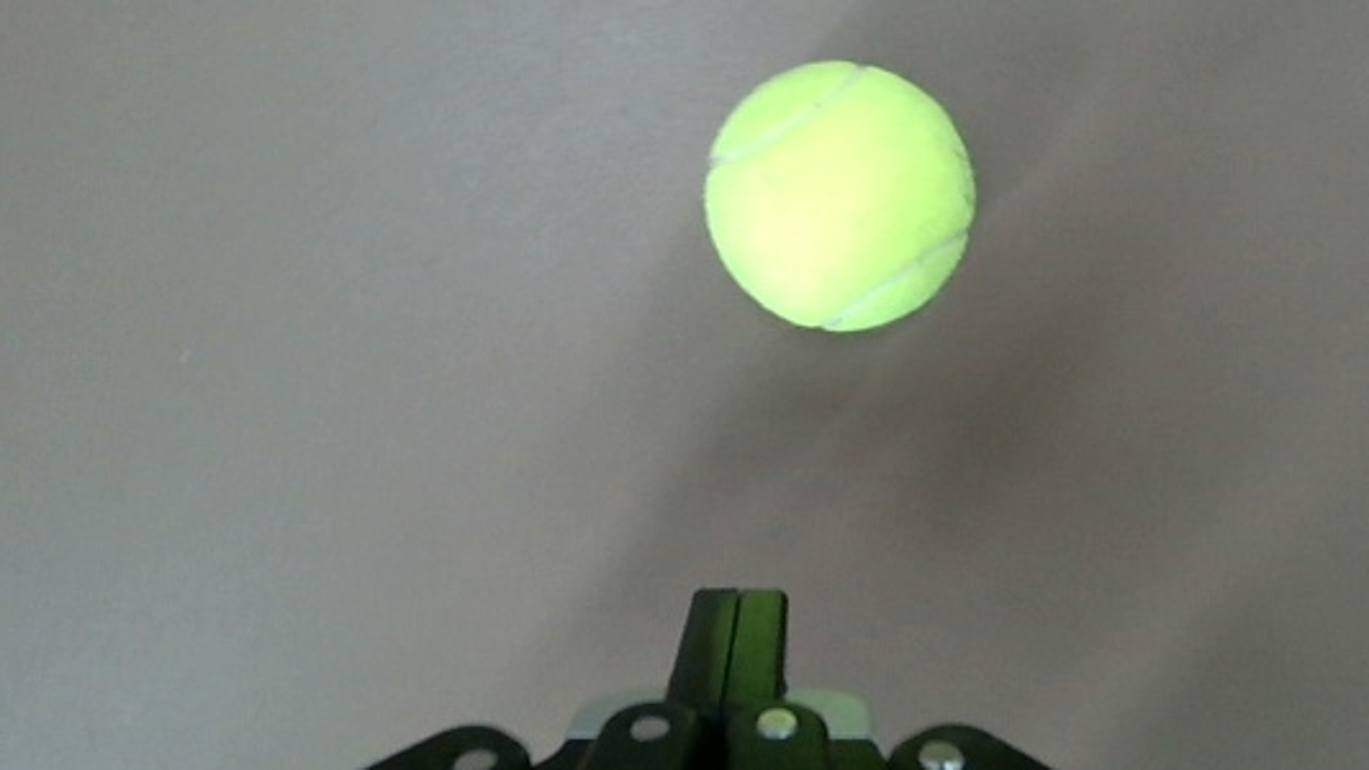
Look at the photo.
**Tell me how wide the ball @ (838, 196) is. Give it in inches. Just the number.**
2.5

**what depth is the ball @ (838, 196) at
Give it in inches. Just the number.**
8.8

